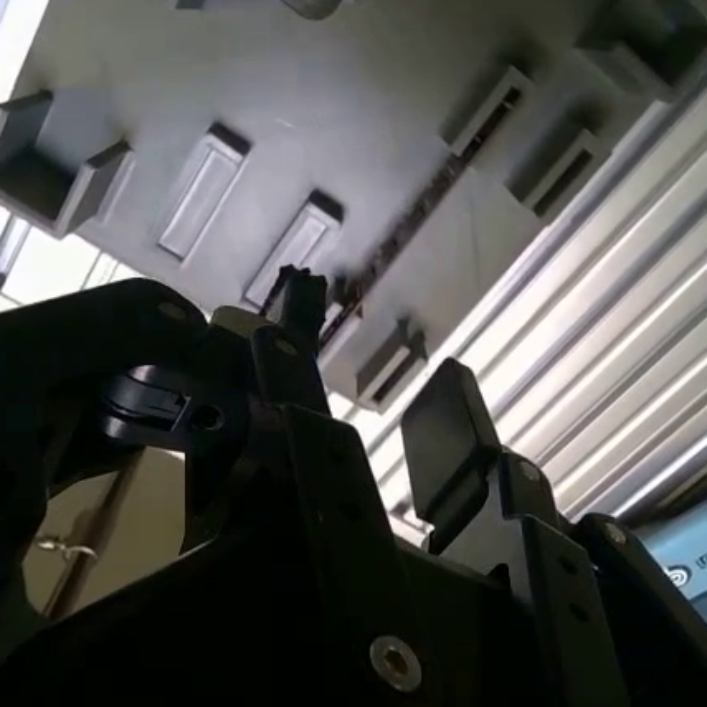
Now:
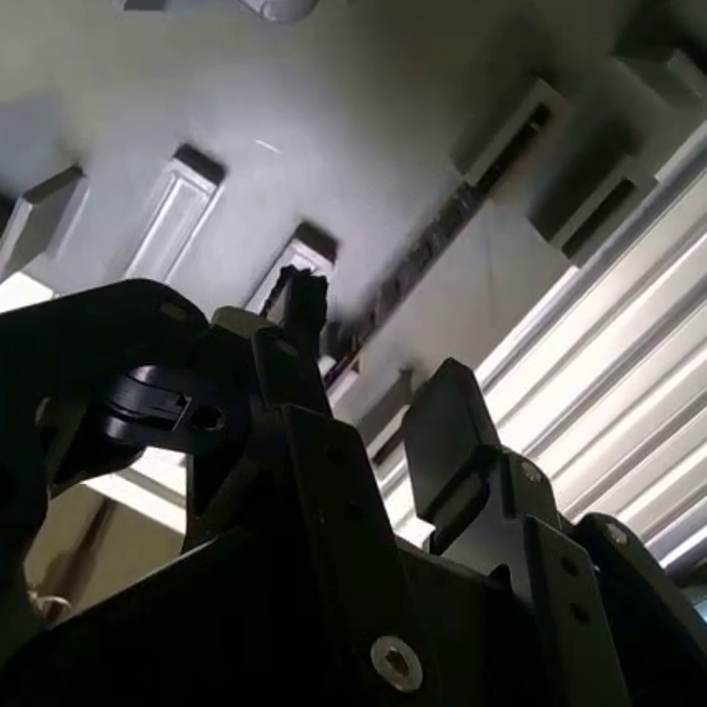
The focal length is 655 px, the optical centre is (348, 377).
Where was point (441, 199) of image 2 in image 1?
[432, 168]
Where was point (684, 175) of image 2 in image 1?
[639, 149]
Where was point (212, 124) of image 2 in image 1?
[239, 106]
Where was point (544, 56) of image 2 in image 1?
[517, 48]
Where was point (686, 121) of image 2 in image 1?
[636, 102]
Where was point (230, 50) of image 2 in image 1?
[255, 42]
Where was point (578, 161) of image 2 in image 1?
[548, 136]
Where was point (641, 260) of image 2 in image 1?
[605, 223]
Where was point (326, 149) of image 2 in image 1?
[335, 126]
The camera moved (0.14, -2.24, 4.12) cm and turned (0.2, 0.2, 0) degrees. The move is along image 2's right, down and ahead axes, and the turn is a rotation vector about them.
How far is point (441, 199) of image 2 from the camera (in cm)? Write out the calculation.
Same point in image 1: (432, 168)
Lens distortion: small
With the camera's turn undone = (432, 168) rotated by (-0.2, -0.2, 0) degrees = (430, 171)
Shift in y = 171 - 199 = -28 px
Pixels from centre = 171 - 377 = -206 px
Depth = (focal length × move down - pixels from centre × move ahead) / shift = (655 × (-2.24) - (-206) × 4.12) / (-28) = (-1467.2 - (-848.72)) / (-28) = -618.48 / (-28) = 22.1 cm
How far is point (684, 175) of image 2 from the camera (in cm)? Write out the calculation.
Same point in image 1: (639, 149)
Lens distortion: small
With the camera's turn undone = (639, 149) rotated by (-0.2, -0.2, 0) degrees = (636, 152)
Shift in x = 636 - 684 = -48 px
Pixels from centre = 636 - 348 = 288 px
Depth = (focal length × move right - pixels from centre × move ahead) / shift = (655 × 0.14 - 288 × 4.12) / (-48) = (91.7 - 1186.56) / (-48) = -1094.86 / (-48) = 22.8 cm
